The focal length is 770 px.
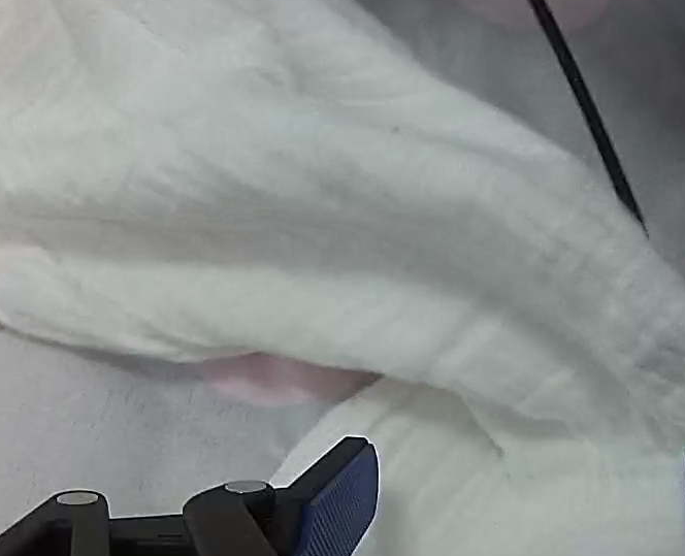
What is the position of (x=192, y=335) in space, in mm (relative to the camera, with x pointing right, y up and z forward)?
(-42, -16, 210)

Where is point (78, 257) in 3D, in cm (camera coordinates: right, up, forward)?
(-8.1, 0.6, 22.6)

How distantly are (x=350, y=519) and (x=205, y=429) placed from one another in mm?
83

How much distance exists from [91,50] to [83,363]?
0.120m

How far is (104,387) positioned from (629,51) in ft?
0.721

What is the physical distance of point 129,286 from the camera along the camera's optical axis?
220 millimetres

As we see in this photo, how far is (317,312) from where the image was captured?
0.203m

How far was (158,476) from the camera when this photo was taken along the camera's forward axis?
0.196 m

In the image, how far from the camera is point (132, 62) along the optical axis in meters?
0.260

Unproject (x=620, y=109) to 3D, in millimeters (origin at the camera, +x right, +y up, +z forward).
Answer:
(97, 60, 256)

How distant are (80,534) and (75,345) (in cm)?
13.0

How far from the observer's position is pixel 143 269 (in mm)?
222

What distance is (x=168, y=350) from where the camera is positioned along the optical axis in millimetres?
211

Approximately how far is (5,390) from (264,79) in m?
0.125

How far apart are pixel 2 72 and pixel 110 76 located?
0.155ft

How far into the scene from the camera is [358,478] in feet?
0.434

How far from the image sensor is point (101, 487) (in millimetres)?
195

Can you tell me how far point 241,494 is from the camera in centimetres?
10.6
